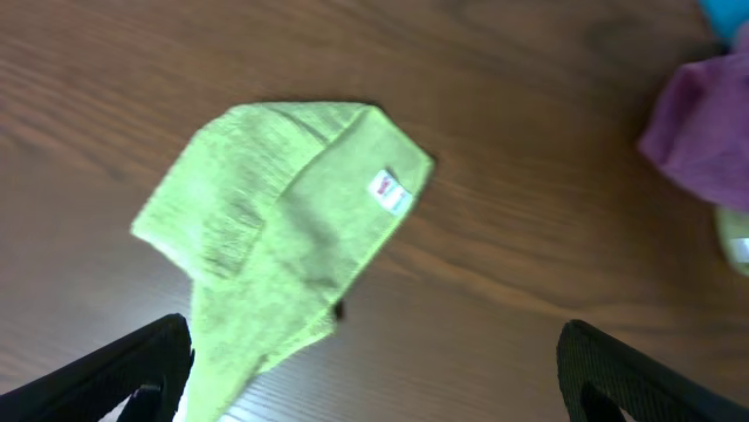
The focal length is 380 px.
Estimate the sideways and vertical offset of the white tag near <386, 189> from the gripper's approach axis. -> Right 1.2 cm; down 4.8 cm.
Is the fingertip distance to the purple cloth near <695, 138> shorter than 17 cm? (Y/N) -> N.
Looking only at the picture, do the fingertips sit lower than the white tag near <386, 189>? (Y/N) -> Y.
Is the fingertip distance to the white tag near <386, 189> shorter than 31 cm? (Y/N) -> Y.
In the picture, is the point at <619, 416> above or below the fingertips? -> Below.
